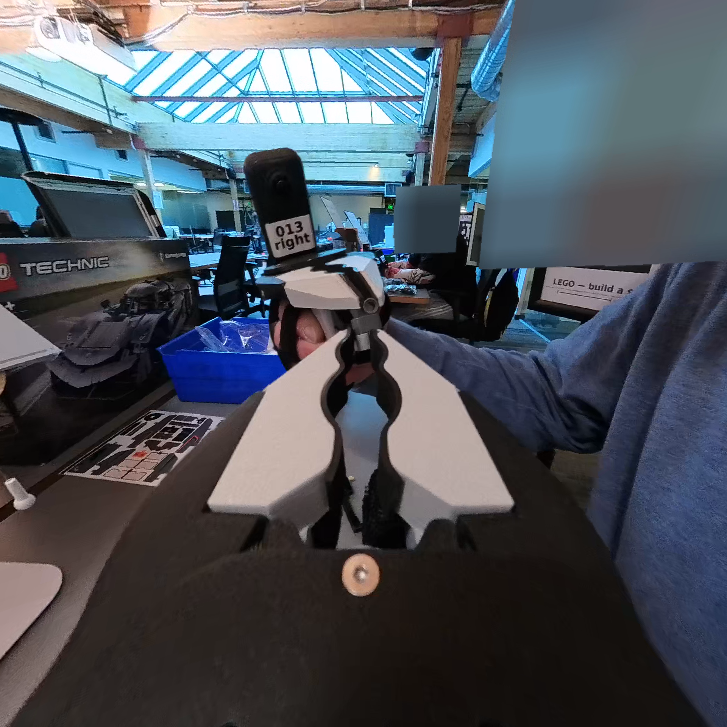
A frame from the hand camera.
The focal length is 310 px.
Between the spot at (27, 66) and the lego box near (94, 322), which is further from where the shot was taken?
spot at (27, 66)
the depth at the spot at (418, 276)? Use mm.
1994
In this picture, how far from the camera is the spot at (412, 456)? Use mm.
74
Tell me which of the spot at (375, 52) and the spot at (668, 610) is more distant from the lens.
spot at (375, 52)
How far into the scene is the spot at (262, 711), counting from the camera? Use mm.
37
